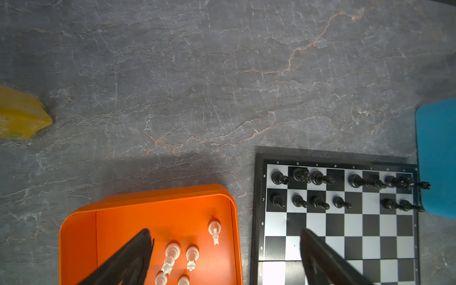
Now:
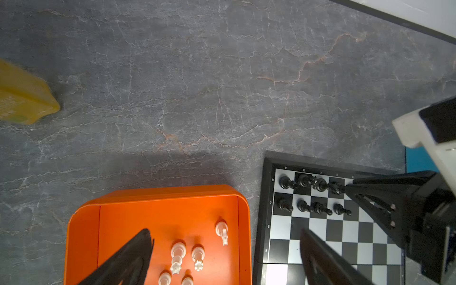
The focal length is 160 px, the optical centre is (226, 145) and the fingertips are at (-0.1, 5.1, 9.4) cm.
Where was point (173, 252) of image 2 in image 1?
[167, 253]
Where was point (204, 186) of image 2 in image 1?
[195, 187]
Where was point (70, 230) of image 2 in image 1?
[61, 235]
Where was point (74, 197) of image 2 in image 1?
[72, 205]
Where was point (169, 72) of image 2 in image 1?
[153, 76]
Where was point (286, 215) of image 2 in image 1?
[280, 211]
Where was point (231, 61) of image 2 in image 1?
[215, 58]
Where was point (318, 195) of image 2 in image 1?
[315, 188]
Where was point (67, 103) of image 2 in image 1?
[59, 116]
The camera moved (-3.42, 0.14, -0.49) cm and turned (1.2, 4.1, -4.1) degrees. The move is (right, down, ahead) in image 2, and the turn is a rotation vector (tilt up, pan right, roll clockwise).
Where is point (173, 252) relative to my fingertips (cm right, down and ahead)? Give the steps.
Match in image 1: (167, 253)
Lens distortion: small
Corrected for the turn = (167, 253) rotated by (-1.2, -4.1, 4.1) degrees = (144, 256)
Shift in x = 144 - 173 = -29 px
Pixels from centre = 144 - 226 = -82 px
Depth = (focal length * move right - pixels from centre * move ahead) / shift = (160 * (-3.42) - (-82) * (-0.49)) / (-29) = (-547.2 - 40.18) / (-29) = -587.38 / (-29) = 20.3 cm
Right of the camera ≈ -6.8 cm
Down from the camera ≈ 12.9 cm
From the fingertips = (right, down, depth) - fingertips = (-6.8, 12.9, 20.3) - (-0.1, 5.1, 9.4) = (-6.7, 7.8, 10.9) cm
Between the fingers? no
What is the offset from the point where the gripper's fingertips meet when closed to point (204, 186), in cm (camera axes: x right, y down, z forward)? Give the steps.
Match in image 1: (195, 187)
Lens distortion: small
Corrected for the turn = (195, 187) rotated by (-1.2, -4.1, 4.1) degrees = (180, 189)
Shift in x = 180 - 204 = -24 px
Pixels from centre = 180 - 226 = -46 px
Depth = (focal length * move right - pixels from centre * move ahead) / shift = (160 * (-3.42) - (-46) * (-0.49)) / (-24) = (-547.2 - 22.54) / (-24) = -569.74 / (-24) = 23.7 cm
Right of the camera ≈ -3.3 cm
Down from the camera ≈ 5.8 cm
From the fingertips = (right, down, depth) - fingertips = (-3.3, 5.8, 23.7) - (-0.1, 5.1, 9.4) = (-3.2, 0.7, 14.3) cm
Between the fingers? no
